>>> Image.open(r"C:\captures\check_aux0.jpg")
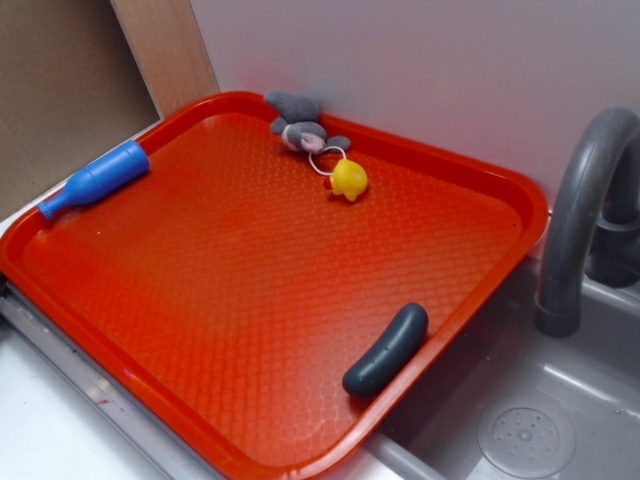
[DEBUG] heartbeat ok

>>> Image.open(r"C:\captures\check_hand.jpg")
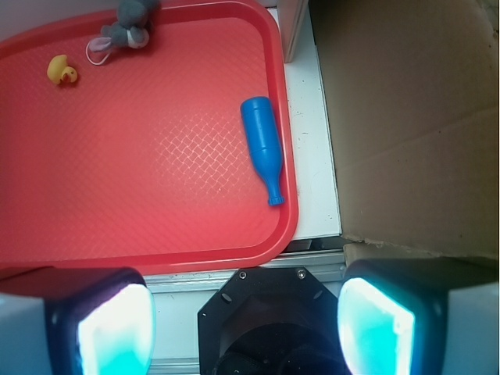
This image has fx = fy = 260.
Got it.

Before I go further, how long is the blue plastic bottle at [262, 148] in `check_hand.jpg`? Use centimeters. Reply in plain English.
About 11.3 centimetres, I think.
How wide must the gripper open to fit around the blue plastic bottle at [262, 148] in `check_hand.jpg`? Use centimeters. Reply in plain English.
That'd be about 3.3 centimetres.
